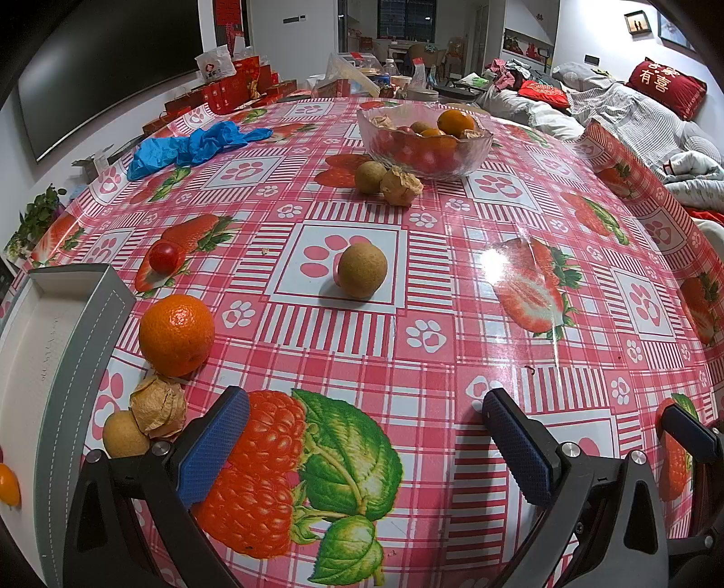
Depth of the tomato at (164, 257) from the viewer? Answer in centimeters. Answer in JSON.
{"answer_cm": 15.0}

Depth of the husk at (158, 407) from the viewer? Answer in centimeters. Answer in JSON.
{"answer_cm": 8.7}

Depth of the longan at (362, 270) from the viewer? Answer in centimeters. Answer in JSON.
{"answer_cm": 13.1}

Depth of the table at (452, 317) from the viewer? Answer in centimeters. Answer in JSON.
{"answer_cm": 13.9}

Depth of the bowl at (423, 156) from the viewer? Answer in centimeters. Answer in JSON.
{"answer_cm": 20.2}

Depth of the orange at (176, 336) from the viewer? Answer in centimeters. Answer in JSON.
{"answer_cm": 9.7}

